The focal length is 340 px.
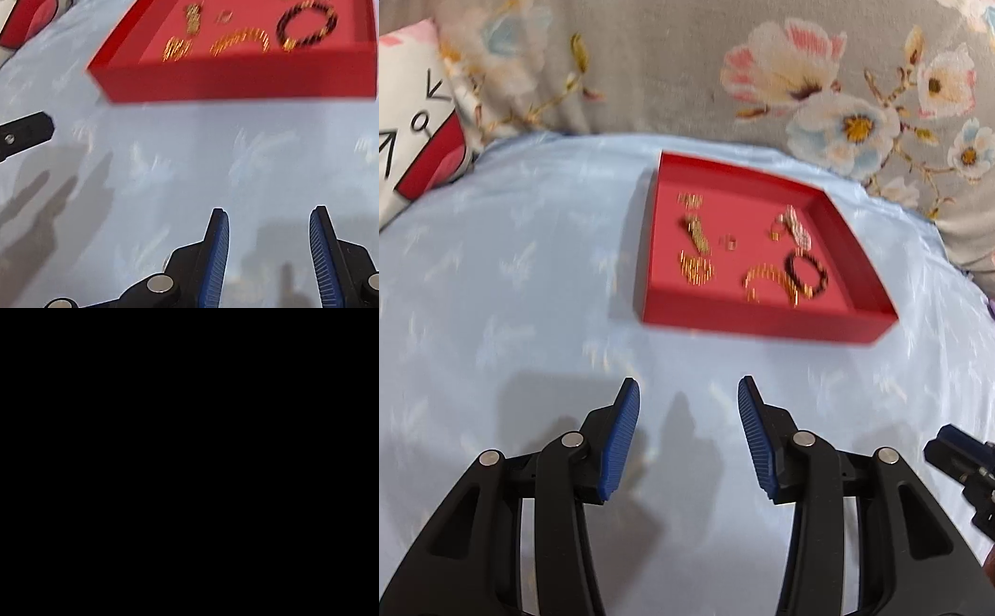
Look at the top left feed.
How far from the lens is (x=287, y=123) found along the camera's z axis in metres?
0.23

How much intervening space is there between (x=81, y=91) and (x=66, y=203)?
0.15 metres

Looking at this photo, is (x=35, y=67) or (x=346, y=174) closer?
(x=346, y=174)

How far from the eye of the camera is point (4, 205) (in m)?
0.31

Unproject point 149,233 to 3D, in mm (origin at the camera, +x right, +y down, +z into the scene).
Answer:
(-28, 52, 221)

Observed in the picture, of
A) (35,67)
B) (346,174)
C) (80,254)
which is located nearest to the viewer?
(346,174)

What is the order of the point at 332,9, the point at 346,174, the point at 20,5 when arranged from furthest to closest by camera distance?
1. the point at 20,5
2. the point at 332,9
3. the point at 346,174

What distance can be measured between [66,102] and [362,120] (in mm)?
307

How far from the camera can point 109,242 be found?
229 mm

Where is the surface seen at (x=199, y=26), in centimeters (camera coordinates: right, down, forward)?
(0.7, -13.6, 34.7)

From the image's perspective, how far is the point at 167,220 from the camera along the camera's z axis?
221 mm

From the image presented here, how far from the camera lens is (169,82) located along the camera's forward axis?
10.45 inches

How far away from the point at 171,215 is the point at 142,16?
0.23m

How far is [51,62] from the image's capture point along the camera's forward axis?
0.46 meters

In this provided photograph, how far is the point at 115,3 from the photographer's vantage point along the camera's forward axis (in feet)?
1.55

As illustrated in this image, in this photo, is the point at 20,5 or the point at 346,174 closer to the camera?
the point at 346,174

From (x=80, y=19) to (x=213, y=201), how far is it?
16.39 inches

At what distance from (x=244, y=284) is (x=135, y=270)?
72 mm

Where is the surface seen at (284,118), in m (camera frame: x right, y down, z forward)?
(0.067, -0.025, 0.232)

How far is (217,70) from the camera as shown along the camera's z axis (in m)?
0.24

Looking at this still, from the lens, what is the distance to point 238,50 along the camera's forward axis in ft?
0.98

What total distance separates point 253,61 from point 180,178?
3.73 inches
